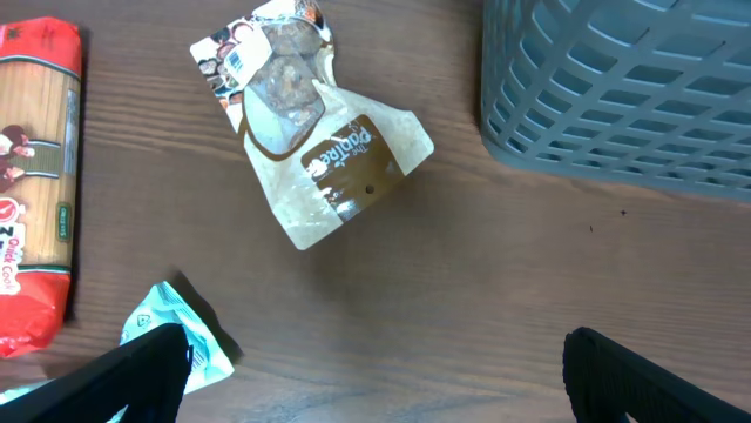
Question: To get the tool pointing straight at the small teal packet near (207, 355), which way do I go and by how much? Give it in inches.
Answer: 4.8 to the left; 5.5 down

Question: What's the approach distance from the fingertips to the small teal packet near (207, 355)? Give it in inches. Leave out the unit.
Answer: 5.0

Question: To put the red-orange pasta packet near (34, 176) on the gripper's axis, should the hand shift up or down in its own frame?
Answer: down

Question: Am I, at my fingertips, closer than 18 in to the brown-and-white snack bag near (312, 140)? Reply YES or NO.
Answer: YES.

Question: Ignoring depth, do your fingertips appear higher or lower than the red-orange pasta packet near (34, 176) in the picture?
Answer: Lower.

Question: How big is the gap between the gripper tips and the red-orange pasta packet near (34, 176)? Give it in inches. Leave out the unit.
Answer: 13.4

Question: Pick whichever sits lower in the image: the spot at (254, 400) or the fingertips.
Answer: The spot at (254, 400).

